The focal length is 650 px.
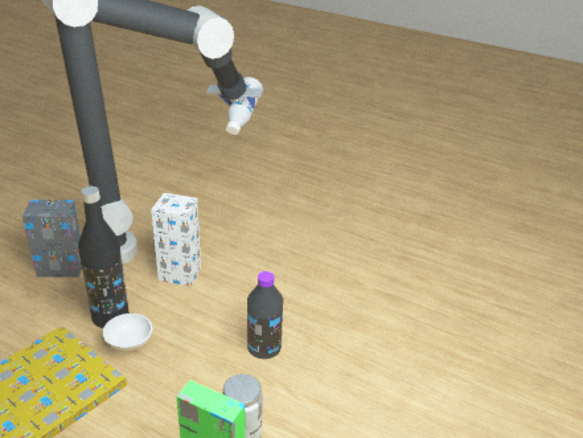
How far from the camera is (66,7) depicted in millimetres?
1142

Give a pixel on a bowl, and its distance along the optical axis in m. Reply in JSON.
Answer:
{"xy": [127, 332], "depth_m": 1.288}

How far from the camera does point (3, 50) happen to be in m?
2.53

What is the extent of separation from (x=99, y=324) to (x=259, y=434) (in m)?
0.43

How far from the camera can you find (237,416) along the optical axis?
0.92 metres

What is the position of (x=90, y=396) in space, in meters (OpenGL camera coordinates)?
(-0.351, -0.310, -1.129)

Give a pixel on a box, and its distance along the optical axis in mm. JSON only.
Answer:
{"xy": [176, 238], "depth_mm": 1353}

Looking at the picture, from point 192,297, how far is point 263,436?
1.276 ft

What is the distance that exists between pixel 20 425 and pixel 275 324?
46.8 cm

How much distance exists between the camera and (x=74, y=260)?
55.14 inches

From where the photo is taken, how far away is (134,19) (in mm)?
1213

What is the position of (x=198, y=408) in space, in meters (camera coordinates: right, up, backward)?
(-0.133, -0.271, -0.927)

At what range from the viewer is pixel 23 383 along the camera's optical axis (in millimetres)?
1147

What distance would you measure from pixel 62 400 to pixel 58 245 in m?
0.38

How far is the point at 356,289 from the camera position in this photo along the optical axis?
4.709 ft

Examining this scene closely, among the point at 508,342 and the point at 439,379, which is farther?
the point at 508,342

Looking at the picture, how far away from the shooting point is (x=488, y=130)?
6.946ft
